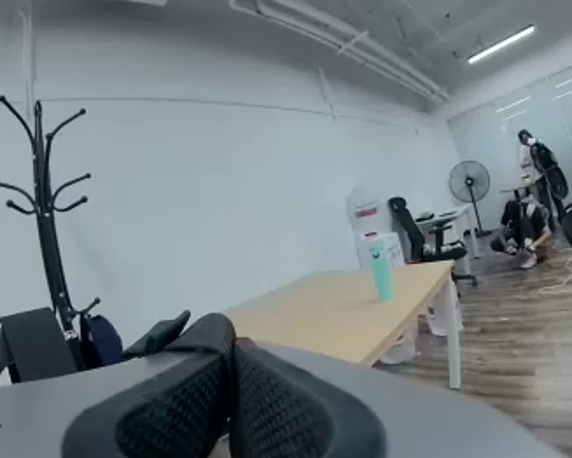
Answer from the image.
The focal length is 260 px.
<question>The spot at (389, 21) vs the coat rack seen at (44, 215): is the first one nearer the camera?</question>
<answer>No.</answer>
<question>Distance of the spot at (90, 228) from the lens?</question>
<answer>From where the picture was taken, the spot at (90, 228) is about 1.22 m away.</answer>
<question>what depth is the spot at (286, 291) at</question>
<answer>The estimated depth of the spot at (286, 291) from the camera is 1.87 m.</answer>
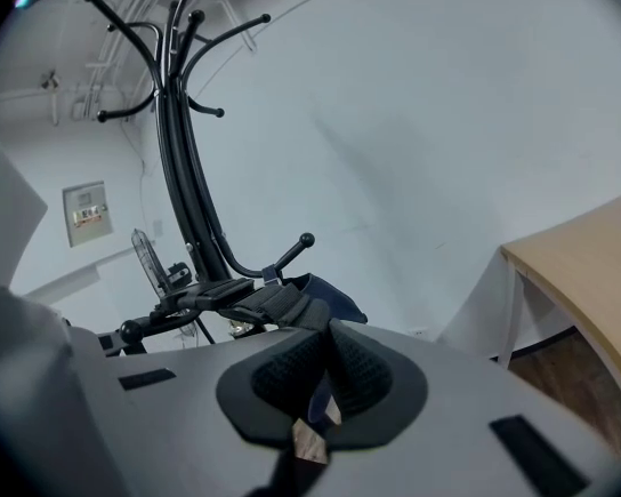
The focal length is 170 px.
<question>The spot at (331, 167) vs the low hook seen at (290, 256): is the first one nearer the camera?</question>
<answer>No.</answer>
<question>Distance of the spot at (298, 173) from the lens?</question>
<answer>From where the picture was taken, the spot at (298, 173) is about 0.73 m away.</answer>
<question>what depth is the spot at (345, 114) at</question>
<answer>The estimated depth of the spot at (345, 114) from the camera is 0.57 m.</answer>
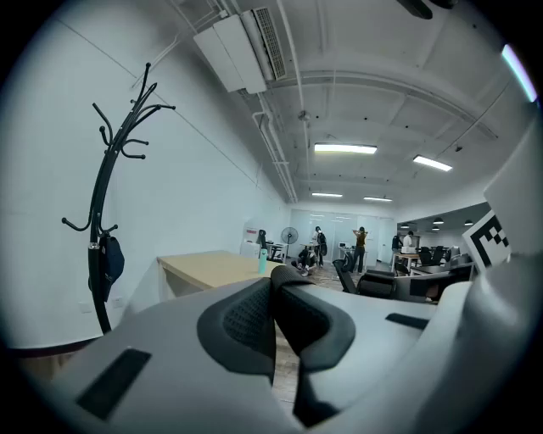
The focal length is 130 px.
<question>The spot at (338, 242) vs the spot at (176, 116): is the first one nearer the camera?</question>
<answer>No.</answer>
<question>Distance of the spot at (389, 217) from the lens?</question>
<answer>From where the picture was taken, the spot at (389, 217) is about 4.59 m away.</answer>
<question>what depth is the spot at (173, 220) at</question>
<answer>The estimated depth of the spot at (173, 220) from the camera is 1.21 m.</answer>
